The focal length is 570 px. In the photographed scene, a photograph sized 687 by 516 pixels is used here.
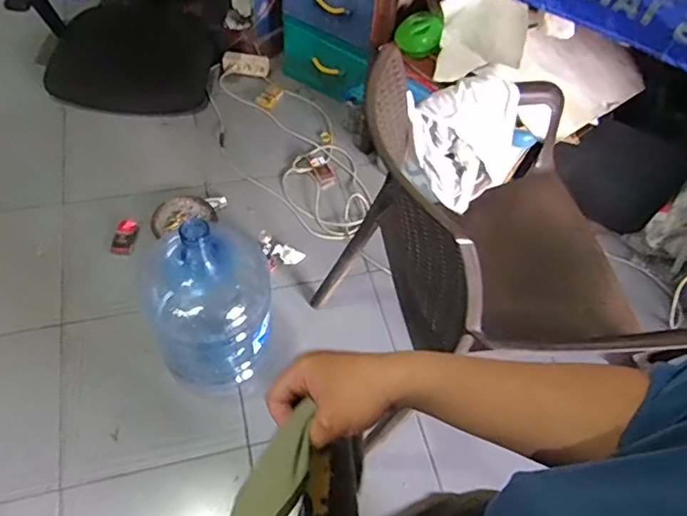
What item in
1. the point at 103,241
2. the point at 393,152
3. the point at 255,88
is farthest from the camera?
the point at 255,88

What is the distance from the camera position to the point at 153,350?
140.6 centimetres

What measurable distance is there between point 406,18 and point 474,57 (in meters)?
0.34

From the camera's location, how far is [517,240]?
44.95 inches

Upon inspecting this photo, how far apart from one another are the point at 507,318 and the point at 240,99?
4.524 feet

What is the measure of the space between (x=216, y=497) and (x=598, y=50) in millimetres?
1469

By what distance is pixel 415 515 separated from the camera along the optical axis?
2.292ft

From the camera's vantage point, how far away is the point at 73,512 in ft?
3.98

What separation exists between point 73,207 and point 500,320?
137.2 cm

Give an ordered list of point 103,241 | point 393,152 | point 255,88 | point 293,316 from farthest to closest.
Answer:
point 255,88 > point 103,241 > point 293,316 > point 393,152

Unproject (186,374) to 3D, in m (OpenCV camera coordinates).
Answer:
(-0.377, 0.280, 1.361)

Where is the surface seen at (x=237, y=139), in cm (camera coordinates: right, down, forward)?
(-35.9, -40.3, 192.5)

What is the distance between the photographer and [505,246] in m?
1.14

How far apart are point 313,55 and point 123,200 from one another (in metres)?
0.84

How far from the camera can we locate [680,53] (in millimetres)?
1151

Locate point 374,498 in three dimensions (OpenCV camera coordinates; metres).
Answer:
(0.070, 0.545, 1.285)

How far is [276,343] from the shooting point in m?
1.44

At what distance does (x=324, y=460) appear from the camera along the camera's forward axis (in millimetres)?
449

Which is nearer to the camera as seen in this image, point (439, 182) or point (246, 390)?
point (439, 182)

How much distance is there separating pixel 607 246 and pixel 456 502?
1.42m

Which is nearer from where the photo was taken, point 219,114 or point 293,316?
point 293,316

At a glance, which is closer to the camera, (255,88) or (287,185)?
(287,185)

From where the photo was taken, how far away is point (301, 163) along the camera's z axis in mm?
1887
